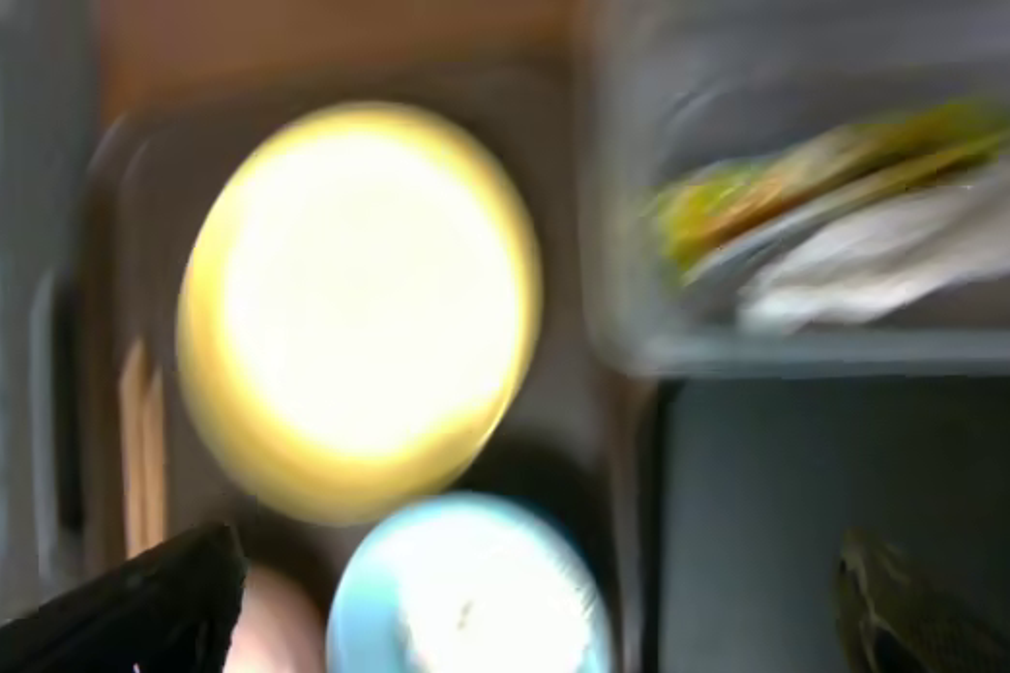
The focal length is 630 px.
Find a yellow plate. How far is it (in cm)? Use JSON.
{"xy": [364, 287], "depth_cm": 31.6}
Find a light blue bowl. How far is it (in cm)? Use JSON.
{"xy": [368, 664], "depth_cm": 29.3}
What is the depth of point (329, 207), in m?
0.319
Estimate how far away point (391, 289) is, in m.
0.312
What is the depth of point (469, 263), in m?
0.298
